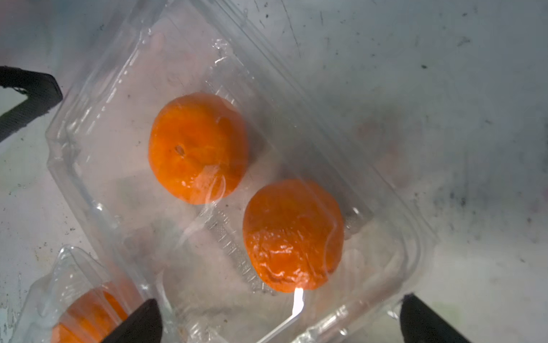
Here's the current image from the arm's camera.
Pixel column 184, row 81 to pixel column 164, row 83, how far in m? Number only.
0.020
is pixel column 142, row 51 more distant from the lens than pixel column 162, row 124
Yes
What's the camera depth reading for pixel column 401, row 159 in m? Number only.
0.142
